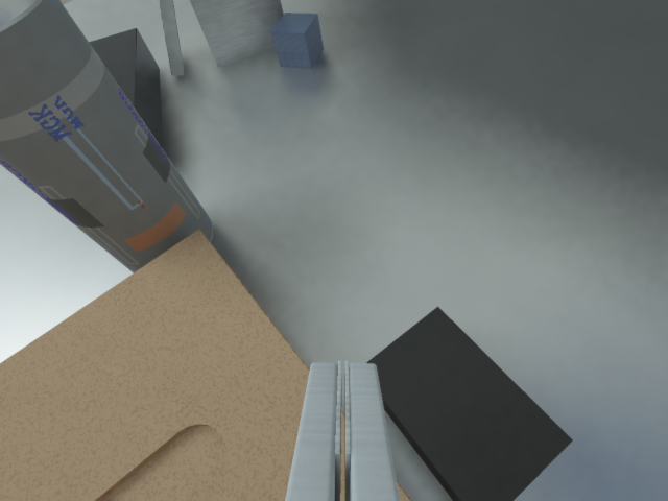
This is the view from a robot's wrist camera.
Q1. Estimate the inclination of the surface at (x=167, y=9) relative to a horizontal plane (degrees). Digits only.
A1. 90

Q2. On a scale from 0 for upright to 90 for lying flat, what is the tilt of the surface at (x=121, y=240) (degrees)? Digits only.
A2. 0

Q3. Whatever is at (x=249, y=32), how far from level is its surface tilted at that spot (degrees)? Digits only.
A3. 90

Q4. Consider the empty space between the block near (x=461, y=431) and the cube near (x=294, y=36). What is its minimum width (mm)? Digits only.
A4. 233

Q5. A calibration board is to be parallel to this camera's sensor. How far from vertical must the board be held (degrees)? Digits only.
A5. 56

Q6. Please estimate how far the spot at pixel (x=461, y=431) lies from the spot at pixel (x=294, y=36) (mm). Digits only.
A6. 283

